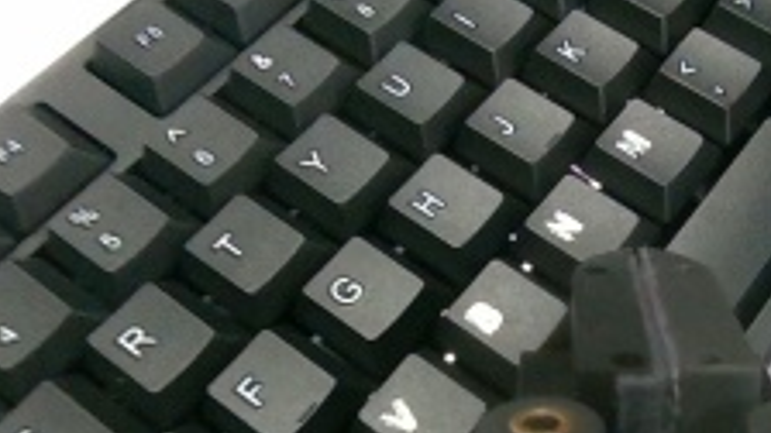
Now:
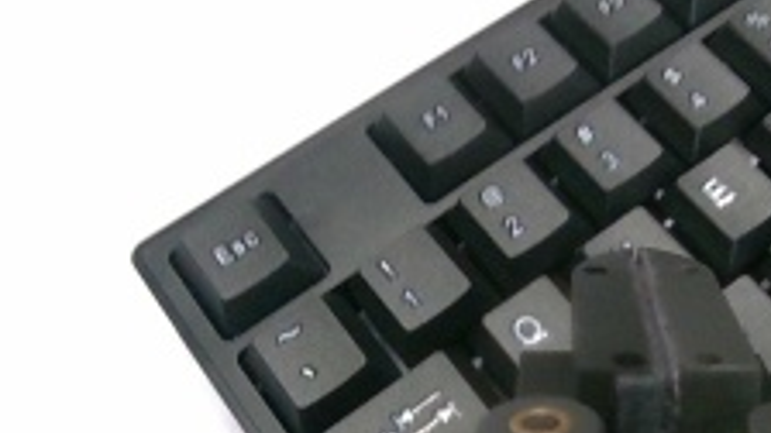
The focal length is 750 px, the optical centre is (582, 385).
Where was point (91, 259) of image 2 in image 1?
out of view
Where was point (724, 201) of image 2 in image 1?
out of view
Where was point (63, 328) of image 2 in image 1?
out of view
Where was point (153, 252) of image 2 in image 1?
out of view
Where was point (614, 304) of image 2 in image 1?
on the gripper
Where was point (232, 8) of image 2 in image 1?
out of view
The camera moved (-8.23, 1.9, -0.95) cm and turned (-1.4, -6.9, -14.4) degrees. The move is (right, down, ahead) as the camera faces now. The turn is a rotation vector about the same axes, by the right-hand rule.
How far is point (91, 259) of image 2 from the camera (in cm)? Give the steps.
In image 1: out of view, so can't triangulate
Estimated depth ≈ 13.7 cm
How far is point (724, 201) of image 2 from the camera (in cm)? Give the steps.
In image 1: out of view, so can't triangulate
Estimated depth ≈ 11.6 cm
